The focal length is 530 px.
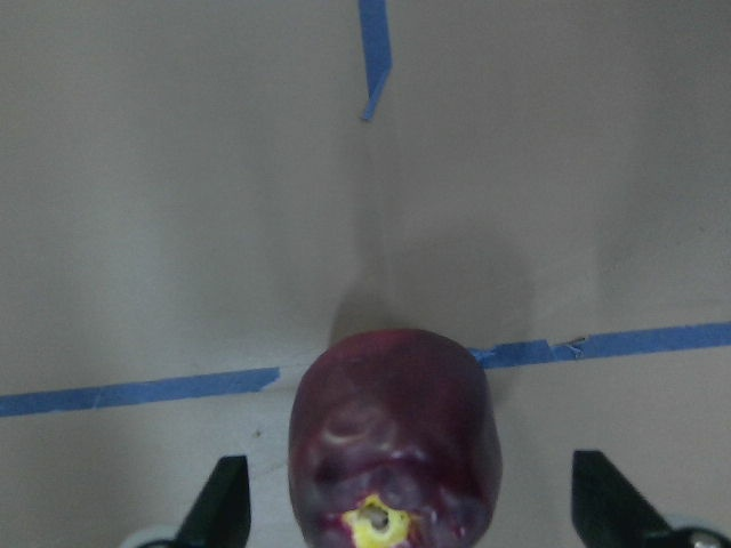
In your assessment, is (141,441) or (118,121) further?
(141,441)

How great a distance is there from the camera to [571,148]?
0.648ft

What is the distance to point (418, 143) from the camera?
0.20 metres

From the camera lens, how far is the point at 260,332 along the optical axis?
0.22m

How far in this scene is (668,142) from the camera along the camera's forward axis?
0.19m

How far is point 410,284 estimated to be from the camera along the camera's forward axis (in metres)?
0.21

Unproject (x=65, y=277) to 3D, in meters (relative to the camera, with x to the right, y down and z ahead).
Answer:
(-0.127, 0.002, 0.222)

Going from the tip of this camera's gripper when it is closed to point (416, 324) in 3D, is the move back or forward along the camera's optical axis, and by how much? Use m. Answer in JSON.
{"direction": "forward", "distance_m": 0.055}

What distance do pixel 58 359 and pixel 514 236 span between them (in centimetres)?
19.9

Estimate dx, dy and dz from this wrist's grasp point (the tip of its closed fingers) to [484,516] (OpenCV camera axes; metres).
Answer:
(0.025, 0.018, 0.006)

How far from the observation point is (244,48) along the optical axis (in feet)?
0.66

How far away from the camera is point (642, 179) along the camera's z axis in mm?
197

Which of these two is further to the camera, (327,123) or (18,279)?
(18,279)

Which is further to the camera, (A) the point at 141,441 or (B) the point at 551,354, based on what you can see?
(A) the point at 141,441

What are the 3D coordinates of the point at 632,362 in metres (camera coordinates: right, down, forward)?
(0.105, 0.035, 0.211)

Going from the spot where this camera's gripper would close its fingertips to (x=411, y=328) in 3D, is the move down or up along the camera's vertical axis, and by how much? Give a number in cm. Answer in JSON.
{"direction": "up", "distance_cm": 3.6}

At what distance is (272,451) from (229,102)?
0.478ft

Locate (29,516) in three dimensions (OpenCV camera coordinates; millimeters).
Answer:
(-158, 114, 246)

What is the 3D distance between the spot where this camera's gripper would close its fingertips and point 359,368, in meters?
0.03

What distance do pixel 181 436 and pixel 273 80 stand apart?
6.09 inches

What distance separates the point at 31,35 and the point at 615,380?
10.50 inches

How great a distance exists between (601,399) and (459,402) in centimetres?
7.9

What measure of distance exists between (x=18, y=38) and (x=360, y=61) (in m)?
0.13

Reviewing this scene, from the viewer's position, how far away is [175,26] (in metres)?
0.20

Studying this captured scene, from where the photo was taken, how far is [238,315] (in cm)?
22.0
